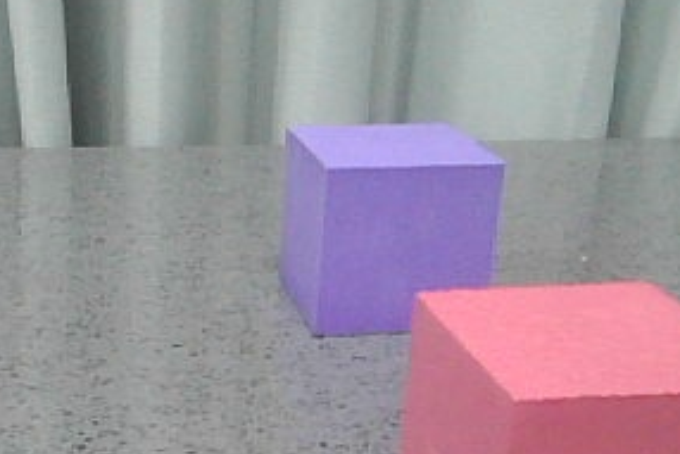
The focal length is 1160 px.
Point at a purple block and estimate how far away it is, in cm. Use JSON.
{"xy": [391, 207], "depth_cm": 38.3}
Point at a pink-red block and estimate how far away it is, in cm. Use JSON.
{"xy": [593, 445], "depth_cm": 23.0}
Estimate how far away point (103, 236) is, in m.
0.497
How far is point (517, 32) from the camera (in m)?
0.654
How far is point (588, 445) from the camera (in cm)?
23.0
